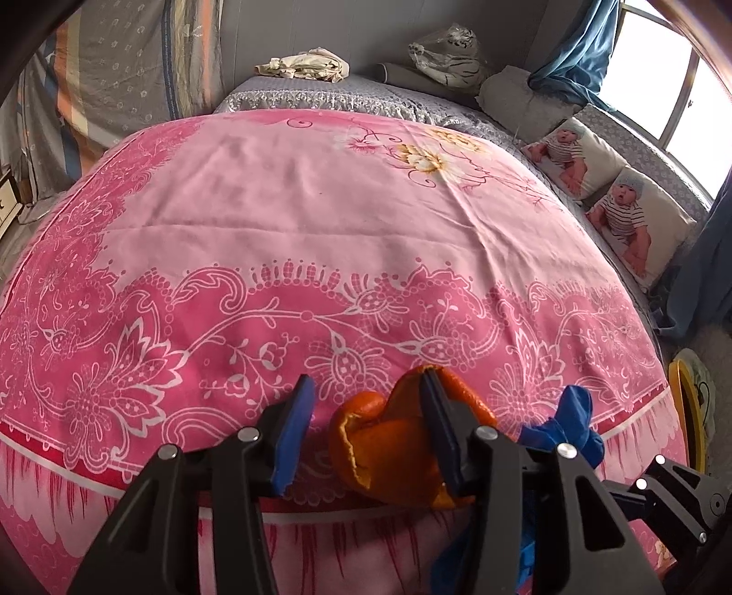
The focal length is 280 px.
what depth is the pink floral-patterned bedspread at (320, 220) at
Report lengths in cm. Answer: About 18.9 cm from the camera.
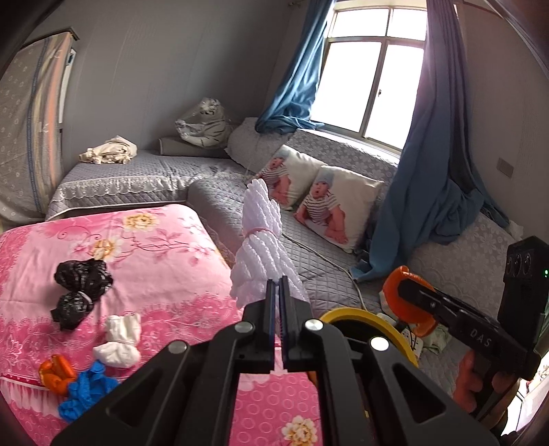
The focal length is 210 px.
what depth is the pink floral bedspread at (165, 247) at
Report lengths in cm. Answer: About 41.6 cm from the camera.
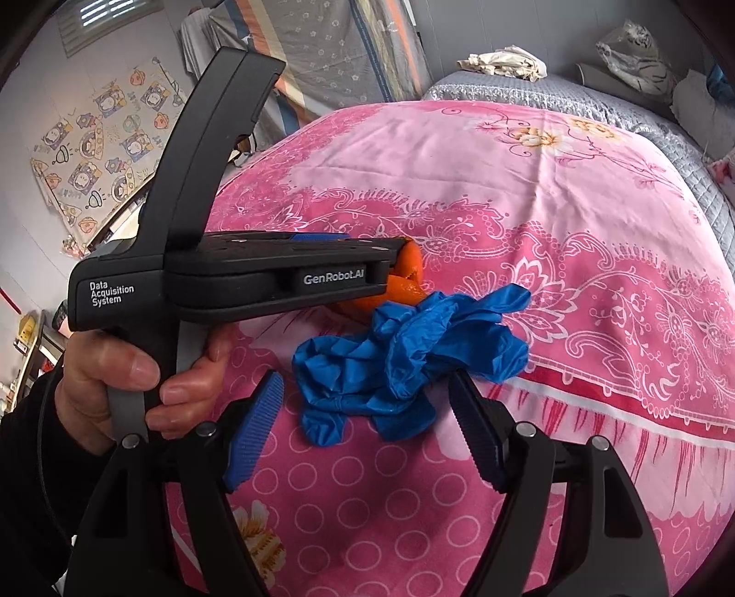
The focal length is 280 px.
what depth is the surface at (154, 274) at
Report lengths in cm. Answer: About 7.0 cm from the camera.
